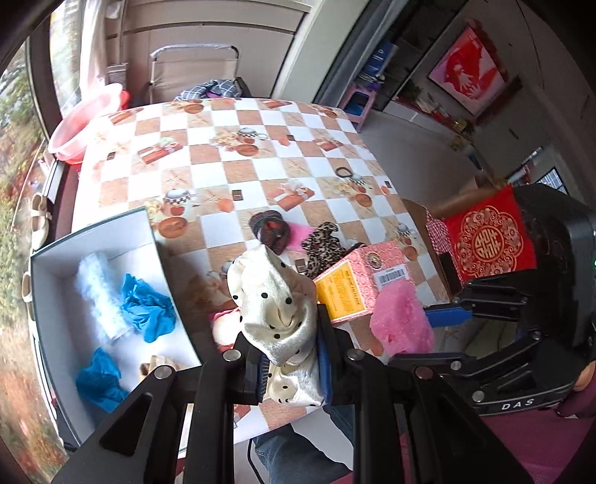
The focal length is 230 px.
How far is the spot at x=107, y=267 located from the spot at x=342, y=439 in millimeters? No need to be exact.
=> 1130 mm
The spot at x=226, y=128 from the spot at x=342, y=367, distance in millimeters? No need to be exact.
=> 558 mm
Of the spot at x=107, y=267 and the spot at x=308, y=158, which one is farther from the camera?
=> the spot at x=308, y=158
